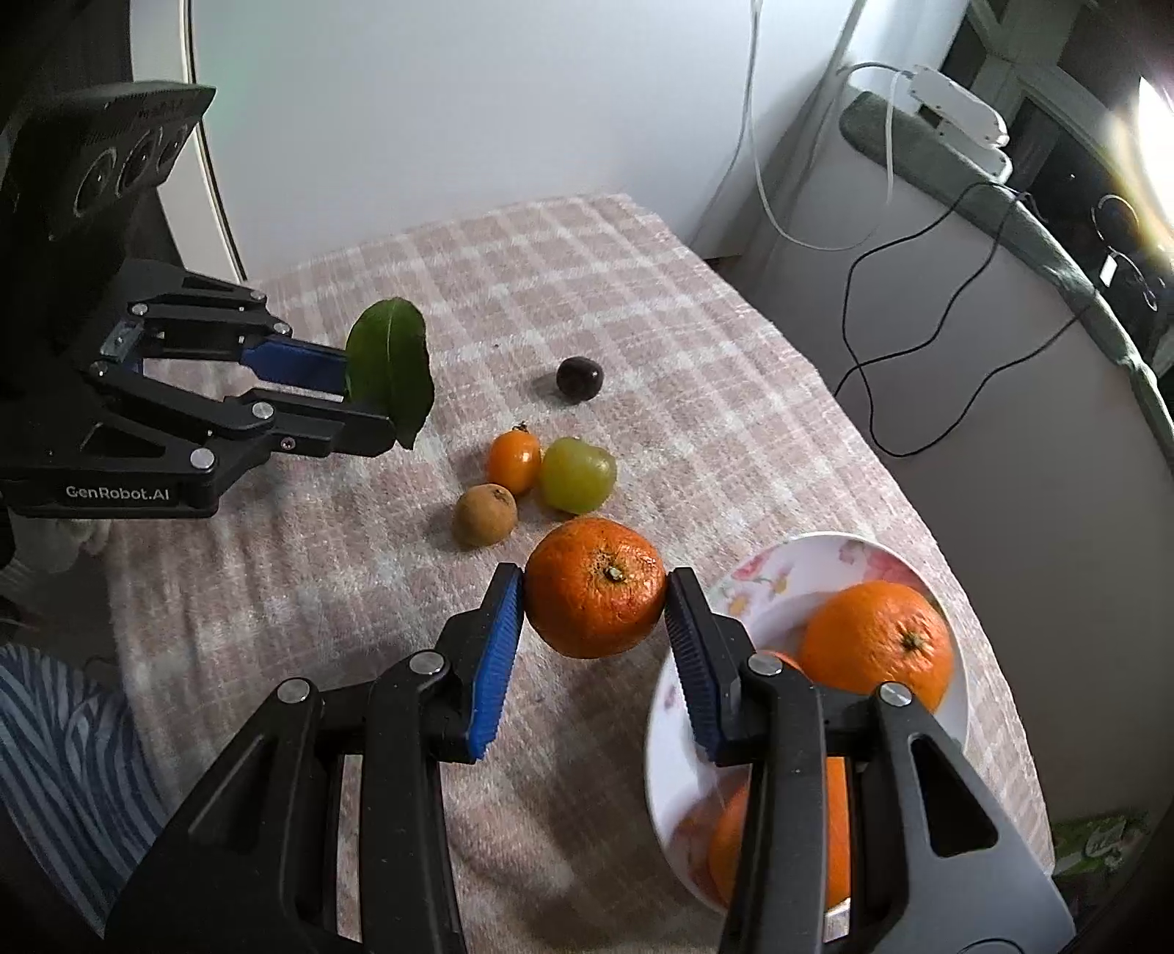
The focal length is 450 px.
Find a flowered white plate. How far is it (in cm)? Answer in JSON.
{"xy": [776, 591], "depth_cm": 17.4}
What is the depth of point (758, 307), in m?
0.60
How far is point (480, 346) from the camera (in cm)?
24.3
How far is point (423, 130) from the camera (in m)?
0.25
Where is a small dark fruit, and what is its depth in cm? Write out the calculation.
Location: (580, 376)
Edges: (556, 378), (602, 378)
Apparent span = 602 - 556 = 46 px
True span ≈ 2.4 cm
Distance = focal length × true span / apparent span = 450 × 2.4 / 46 = 23.5 cm
